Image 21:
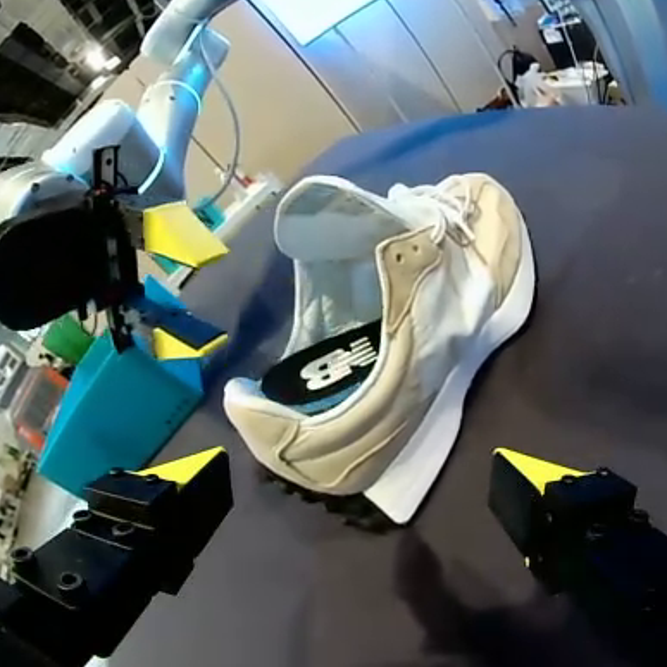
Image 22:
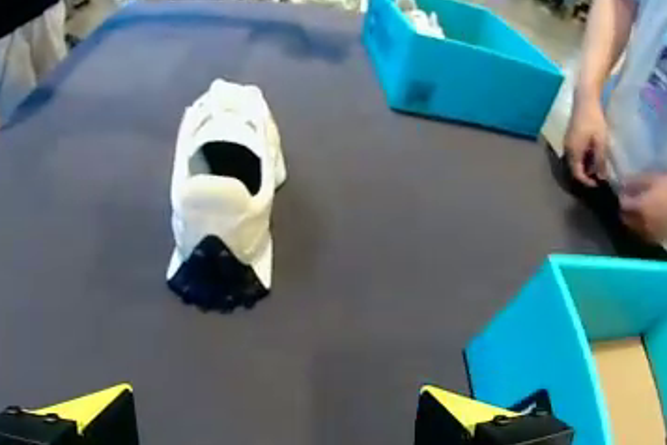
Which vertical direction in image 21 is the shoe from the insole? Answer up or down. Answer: up
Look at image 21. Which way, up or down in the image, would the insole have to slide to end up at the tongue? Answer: up
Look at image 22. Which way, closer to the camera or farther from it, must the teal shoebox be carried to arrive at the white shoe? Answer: closer
